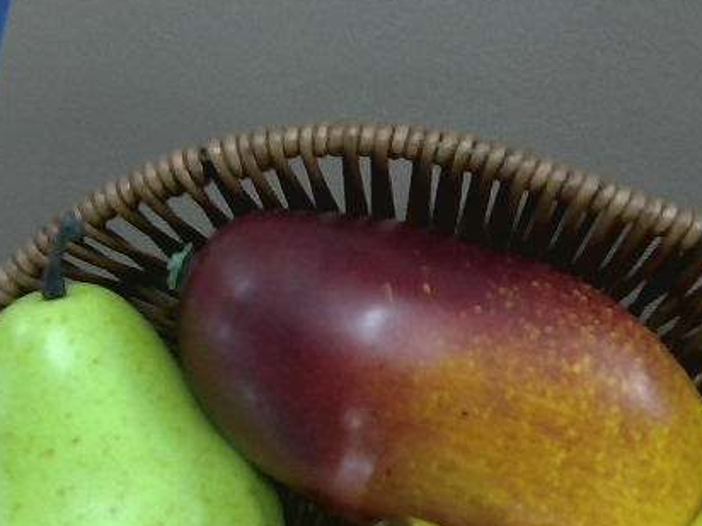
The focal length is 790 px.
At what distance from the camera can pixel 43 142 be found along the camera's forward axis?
0.706ft

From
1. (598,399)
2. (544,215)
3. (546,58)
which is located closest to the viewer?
(598,399)

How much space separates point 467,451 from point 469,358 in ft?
0.056

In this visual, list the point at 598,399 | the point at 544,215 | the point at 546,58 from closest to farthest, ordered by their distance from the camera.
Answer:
the point at 598,399, the point at 544,215, the point at 546,58

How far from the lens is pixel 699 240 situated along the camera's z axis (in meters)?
0.157

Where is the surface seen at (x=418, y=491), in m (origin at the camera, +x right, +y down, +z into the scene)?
(0.013, 0.043, 0.146)

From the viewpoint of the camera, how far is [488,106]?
198 millimetres

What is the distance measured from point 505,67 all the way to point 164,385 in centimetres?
11.2

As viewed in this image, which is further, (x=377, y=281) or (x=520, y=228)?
(x=520, y=228)

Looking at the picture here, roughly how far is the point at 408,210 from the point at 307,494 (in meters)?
0.068

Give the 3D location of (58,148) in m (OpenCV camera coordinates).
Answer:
(-0.079, -0.031, 0.215)

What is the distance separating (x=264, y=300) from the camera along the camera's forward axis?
0.496 feet

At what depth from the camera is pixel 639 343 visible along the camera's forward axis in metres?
0.153

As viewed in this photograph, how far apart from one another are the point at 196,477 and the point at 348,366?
1.56 inches

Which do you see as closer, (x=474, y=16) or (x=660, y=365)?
(x=660, y=365)

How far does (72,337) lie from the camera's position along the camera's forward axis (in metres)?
0.153

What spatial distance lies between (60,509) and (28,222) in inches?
3.88

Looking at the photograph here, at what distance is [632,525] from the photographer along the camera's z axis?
14.8 centimetres

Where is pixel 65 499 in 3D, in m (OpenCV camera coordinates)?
(-0.053, 0.044, 0.147)

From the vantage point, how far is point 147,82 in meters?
0.209

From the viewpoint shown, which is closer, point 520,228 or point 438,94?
point 520,228

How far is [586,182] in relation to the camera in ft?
0.518

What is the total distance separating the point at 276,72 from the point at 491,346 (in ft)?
0.326
